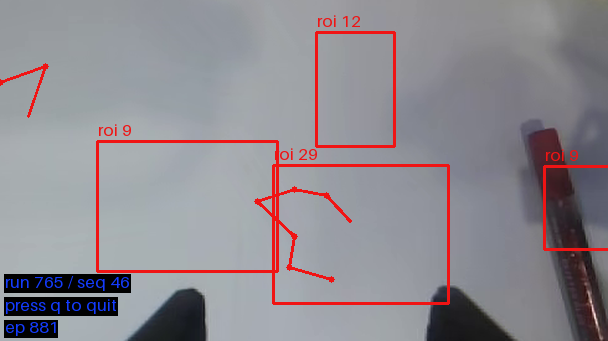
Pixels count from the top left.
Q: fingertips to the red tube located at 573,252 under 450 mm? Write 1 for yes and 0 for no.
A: 1
